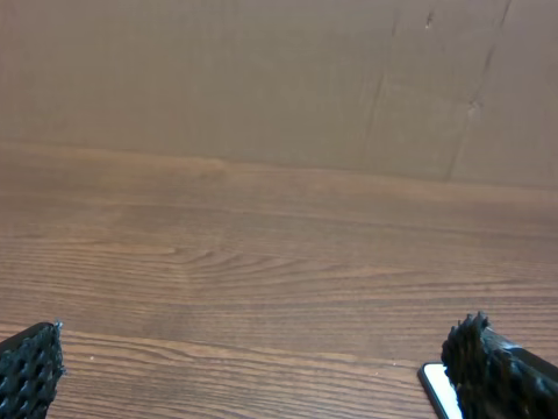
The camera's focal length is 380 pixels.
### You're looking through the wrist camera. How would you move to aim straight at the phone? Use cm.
14.1 centimeters right / 16.3 centimeters down.

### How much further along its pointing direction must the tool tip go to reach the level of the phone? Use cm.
About 12.5 centimeters.

